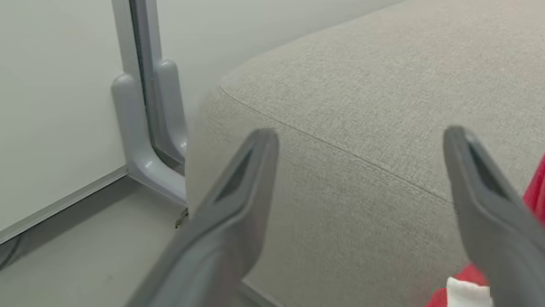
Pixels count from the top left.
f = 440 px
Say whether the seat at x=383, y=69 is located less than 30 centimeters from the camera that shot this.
no
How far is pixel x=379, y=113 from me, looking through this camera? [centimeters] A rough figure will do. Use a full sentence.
Looking through the camera, pixel x=379, y=113 is about 41 centimeters away.
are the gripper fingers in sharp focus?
no, the gripper fingers up close look blurry.
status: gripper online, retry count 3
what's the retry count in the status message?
3 retries
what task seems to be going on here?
unclear, the open gripper isn't holding anything
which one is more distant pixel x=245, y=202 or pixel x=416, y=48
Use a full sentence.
In terms of distance to the camera, between pixel x=245, y=202 and pixel x=416, y=48 the larger belongs to pixel x=416, y=48.
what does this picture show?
two grey gripper fingers in front of a light upholstered surface, with a white panel on grey supports to the left and something red and white at the right edge.
